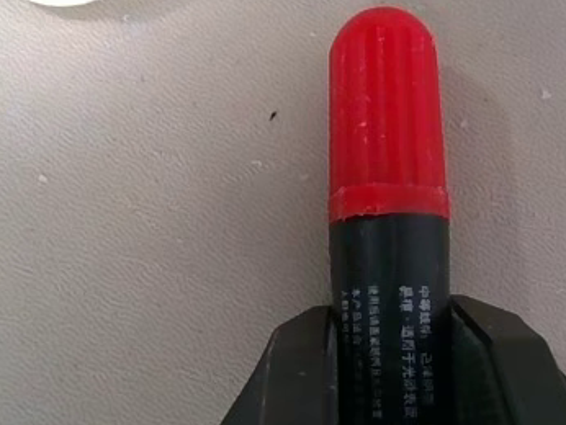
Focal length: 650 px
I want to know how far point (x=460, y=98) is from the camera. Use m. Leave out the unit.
0.108
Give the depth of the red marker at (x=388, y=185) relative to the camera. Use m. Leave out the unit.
0.087
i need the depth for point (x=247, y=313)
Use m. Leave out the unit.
0.100
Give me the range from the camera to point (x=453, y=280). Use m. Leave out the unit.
0.101
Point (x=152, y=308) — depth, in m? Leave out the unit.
0.101
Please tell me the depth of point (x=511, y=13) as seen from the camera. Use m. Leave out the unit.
0.111
